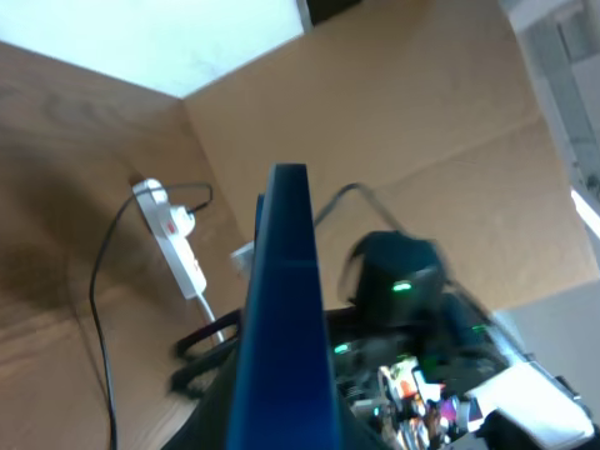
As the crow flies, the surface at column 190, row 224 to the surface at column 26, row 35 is 337 millimetres.
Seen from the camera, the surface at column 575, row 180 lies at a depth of 3236 millimetres.
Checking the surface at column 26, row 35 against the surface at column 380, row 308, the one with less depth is the surface at column 380, row 308.
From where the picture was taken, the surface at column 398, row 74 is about 949 millimetres away.
